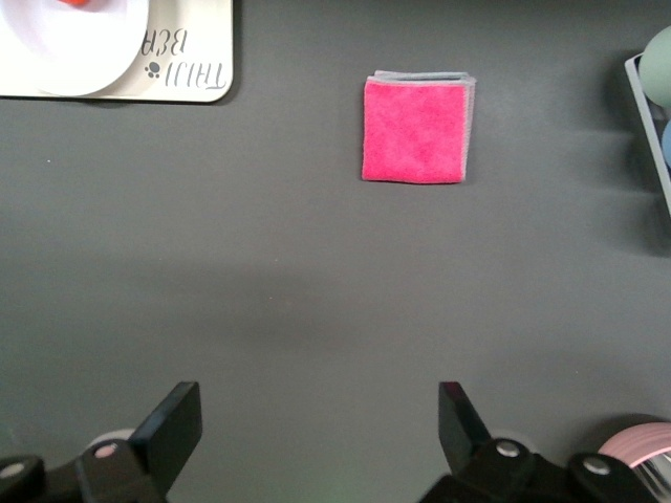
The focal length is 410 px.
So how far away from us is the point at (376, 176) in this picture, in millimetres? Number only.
483
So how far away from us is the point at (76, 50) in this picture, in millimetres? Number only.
510
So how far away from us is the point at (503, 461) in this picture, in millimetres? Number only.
99
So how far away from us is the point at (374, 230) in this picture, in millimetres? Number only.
509
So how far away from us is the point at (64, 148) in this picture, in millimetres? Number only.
541
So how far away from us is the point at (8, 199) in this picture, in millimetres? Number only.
566
